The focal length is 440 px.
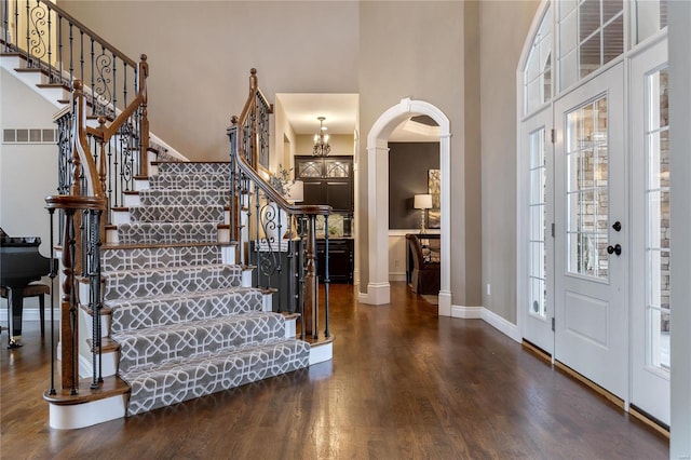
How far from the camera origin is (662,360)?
96.7 inches

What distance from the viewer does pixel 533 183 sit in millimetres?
4133

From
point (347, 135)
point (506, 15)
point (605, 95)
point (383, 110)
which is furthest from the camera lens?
point (347, 135)

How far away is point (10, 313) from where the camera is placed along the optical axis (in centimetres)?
424

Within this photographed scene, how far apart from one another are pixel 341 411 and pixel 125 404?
1.25 metres

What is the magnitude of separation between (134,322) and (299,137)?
309 inches

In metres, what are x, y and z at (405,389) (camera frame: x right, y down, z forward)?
(0.41, 1.09, 3.04)

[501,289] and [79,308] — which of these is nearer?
[79,308]

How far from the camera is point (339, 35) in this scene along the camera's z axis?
7332 millimetres

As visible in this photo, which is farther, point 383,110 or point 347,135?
point 347,135

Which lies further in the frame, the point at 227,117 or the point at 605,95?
the point at 227,117

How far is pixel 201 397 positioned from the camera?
2.86m

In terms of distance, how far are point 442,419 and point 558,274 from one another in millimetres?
1690

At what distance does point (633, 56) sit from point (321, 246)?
23.7 ft

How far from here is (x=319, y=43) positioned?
7.30 m

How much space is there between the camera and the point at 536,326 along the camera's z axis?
156 inches

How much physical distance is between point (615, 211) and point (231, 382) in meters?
2.76

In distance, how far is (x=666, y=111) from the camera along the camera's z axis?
242 cm

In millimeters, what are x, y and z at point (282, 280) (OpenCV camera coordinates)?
(-706, 561, 4965)

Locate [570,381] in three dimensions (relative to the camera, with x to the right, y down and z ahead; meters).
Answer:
(1.61, 1.09, 3.19)

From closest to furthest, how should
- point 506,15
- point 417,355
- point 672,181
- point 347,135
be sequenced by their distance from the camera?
point 672,181
point 417,355
point 506,15
point 347,135

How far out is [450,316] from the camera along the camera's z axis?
557 centimetres

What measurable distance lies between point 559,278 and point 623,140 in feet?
4.00
